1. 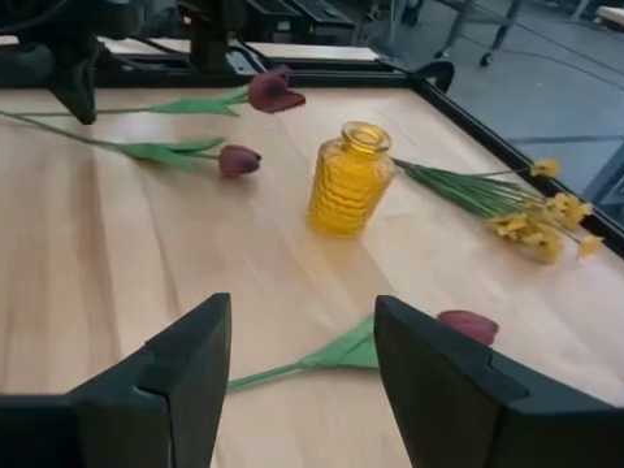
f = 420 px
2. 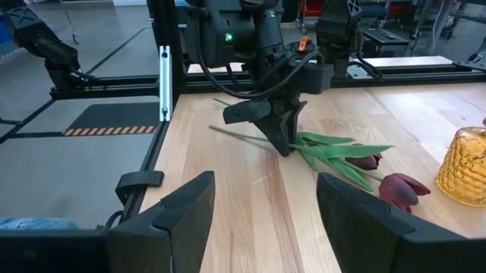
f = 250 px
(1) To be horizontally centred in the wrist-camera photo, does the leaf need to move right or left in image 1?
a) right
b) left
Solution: a) right
